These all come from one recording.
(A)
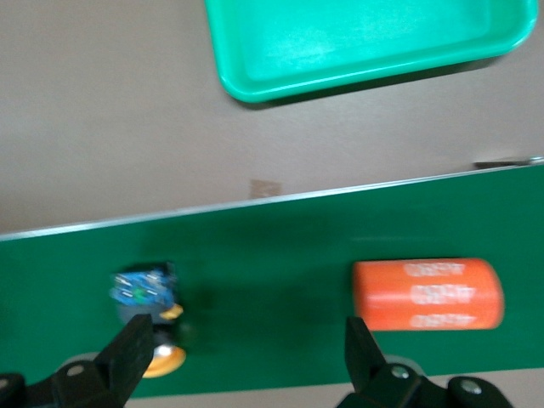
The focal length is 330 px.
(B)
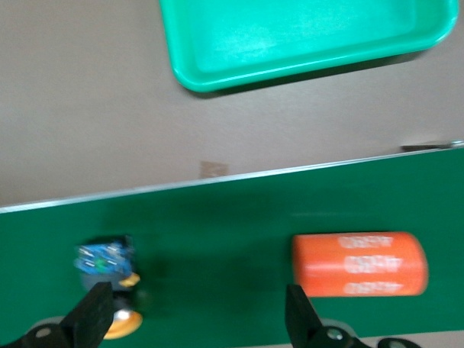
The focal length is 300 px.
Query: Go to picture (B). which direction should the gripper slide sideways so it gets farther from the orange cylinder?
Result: left
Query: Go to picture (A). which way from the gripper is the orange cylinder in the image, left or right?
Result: right
